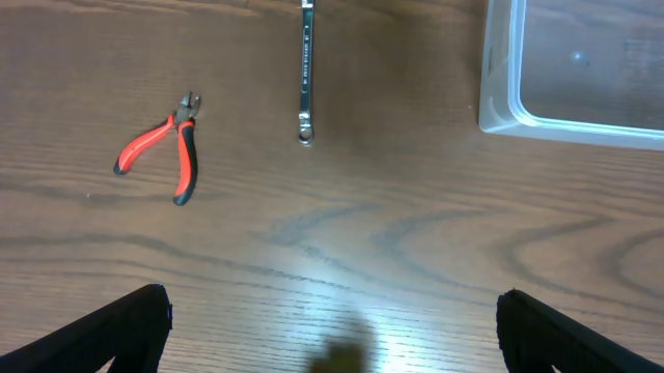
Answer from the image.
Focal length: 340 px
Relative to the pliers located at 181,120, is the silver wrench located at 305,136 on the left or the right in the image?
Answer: Right.
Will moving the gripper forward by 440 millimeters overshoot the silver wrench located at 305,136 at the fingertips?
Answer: Yes.
